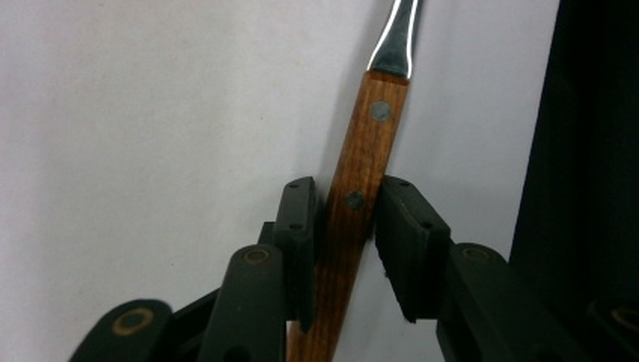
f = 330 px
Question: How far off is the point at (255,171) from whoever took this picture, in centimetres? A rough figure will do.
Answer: Estimated at 11 centimetres.

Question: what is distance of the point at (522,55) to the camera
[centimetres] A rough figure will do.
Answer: 10 centimetres, roughly.

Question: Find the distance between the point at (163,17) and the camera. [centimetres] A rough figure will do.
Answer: I'd say 10 centimetres.

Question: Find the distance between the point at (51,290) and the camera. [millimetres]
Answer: Its depth is about 110 millimetres.

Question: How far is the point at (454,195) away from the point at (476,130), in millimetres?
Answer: Looks like 22 millimetres.

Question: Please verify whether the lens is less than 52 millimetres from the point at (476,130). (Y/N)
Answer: N

